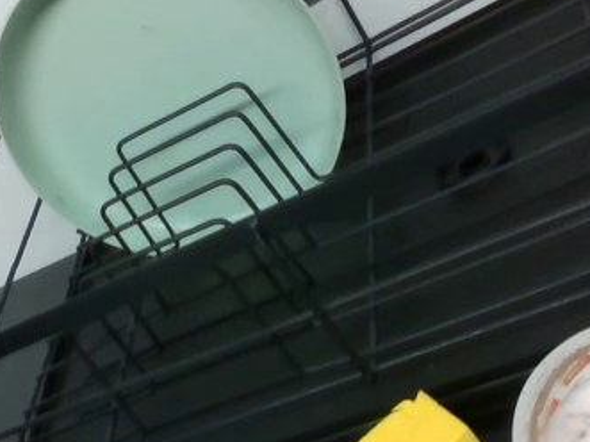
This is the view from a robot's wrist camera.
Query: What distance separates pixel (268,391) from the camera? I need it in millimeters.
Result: Approximately 531 mm.
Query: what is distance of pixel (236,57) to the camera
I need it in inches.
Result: The camera is 22.8 in from pixel (236,57).
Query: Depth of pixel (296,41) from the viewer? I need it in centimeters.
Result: Depth: 57.4 cm.
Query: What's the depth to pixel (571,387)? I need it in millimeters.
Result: I'd say 409 mm.
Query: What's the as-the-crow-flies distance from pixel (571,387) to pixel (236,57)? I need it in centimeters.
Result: Roughly 26.1 cm in a straight line.
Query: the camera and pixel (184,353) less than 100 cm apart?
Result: Yes.
